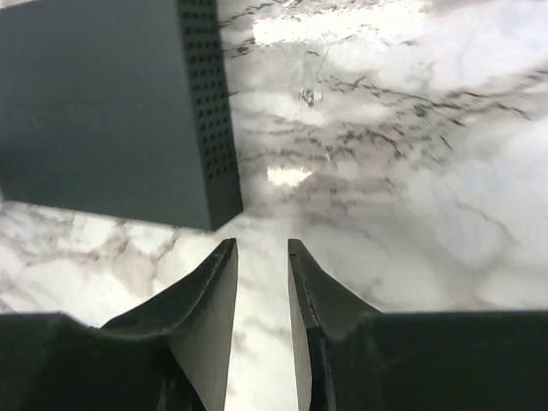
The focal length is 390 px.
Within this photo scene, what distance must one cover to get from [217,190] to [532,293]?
12.3 cm

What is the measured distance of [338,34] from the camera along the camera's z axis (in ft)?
0.43

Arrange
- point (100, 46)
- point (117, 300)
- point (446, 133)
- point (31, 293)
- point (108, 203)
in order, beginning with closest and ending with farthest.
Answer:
1. point (446, 133)
2. point (100, 46)
3. point (108, 203)
4. point (117, 300)
5. point (31, 293)

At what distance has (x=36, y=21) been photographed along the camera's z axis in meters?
0.16

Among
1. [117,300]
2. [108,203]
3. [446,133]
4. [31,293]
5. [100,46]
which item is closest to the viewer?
[446,133]

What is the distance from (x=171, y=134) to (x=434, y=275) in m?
0.12

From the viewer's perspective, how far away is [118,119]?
0.16 m

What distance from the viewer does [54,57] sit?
16.7 centimetres

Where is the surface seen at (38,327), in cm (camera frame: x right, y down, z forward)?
(-2.1, 1.1, 3.4)

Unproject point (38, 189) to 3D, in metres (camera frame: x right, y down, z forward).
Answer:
(-0.130, -0.009, 0.212)

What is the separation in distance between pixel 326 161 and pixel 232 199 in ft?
0.15

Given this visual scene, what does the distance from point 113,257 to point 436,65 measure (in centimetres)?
21.1

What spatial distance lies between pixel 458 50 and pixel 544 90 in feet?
0.09

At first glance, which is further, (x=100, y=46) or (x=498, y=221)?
(x=100, y=46)

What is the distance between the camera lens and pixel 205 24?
0.14 meters

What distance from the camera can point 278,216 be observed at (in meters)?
0.17

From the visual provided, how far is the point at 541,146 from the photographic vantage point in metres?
0.12

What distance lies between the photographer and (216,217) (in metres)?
0.16

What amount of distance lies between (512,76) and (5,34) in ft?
0.69

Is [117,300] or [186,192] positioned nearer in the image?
[186,192]

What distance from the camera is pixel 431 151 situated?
0.435 feet

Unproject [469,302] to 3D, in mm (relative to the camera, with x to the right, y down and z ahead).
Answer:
(74, 37, 146)

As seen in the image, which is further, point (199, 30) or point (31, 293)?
point (31, 293)
